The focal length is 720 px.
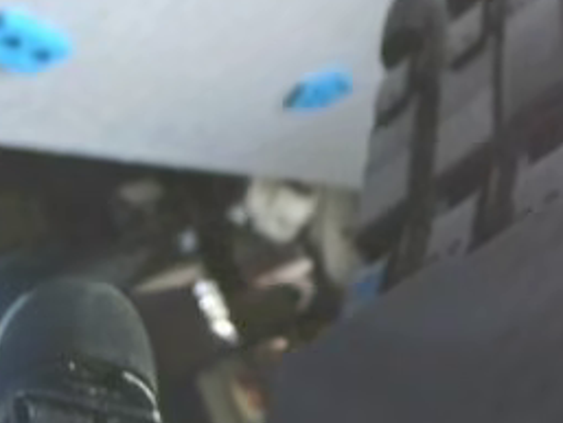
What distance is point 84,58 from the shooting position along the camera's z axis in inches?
16.05

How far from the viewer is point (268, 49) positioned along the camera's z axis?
0.48 metres

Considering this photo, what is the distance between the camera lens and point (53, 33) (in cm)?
37.4

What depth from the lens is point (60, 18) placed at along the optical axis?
0.37 m

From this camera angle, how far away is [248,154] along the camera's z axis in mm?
666
